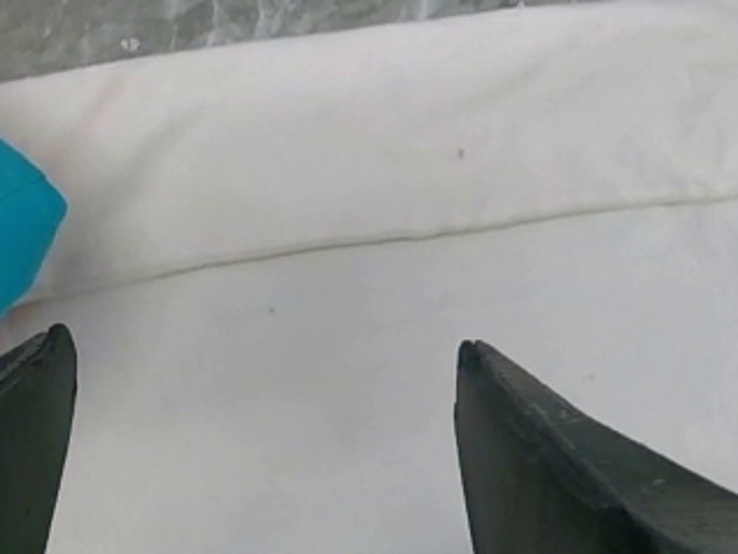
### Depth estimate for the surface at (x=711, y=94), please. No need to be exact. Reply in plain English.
Somewhere near 420mm.

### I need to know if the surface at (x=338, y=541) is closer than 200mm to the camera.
no

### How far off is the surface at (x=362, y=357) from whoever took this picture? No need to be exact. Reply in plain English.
Looks like 364mm.

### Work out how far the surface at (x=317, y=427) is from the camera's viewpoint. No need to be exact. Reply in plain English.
Depth: 353mm.

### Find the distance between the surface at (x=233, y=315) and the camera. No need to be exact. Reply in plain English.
I'd say 358mm.

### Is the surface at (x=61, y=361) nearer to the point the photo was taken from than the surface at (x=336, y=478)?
yes

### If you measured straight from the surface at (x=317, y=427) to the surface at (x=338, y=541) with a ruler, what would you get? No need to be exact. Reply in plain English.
Just about 43mm.

